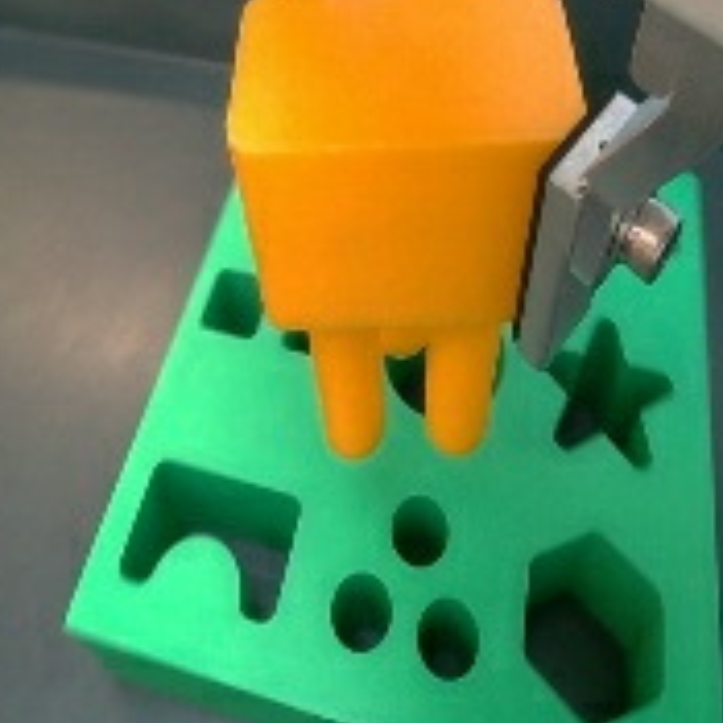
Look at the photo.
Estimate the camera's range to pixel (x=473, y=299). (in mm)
Roughly 139 millimeters.
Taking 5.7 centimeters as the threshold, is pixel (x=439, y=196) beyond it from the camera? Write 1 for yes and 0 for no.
1
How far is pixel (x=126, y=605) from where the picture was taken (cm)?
Roughly 23.5 centimeters.
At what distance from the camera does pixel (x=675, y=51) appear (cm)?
Roughly 9.2 centimeters.
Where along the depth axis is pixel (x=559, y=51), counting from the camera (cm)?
Roughly 12.3 centimeters.
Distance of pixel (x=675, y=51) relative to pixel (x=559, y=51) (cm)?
Roughly 3.4 centimeters.
